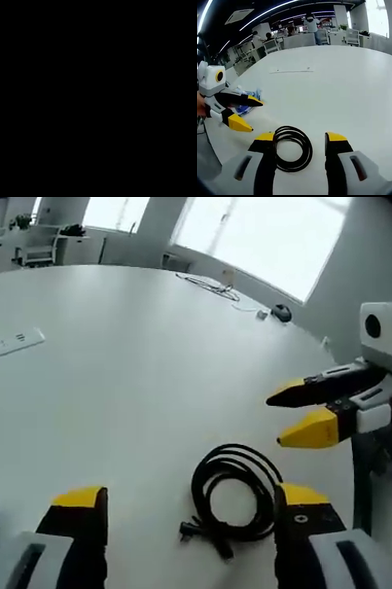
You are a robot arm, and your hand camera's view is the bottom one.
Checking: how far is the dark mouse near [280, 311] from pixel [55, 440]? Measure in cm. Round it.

141 cm.

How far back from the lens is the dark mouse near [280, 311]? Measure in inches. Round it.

50 in.

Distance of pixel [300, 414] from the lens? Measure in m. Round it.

0.41 m.

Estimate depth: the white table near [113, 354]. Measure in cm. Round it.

33 cm.

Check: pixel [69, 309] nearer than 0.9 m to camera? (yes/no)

Yes.

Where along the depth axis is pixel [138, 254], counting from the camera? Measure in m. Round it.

2.40 m.

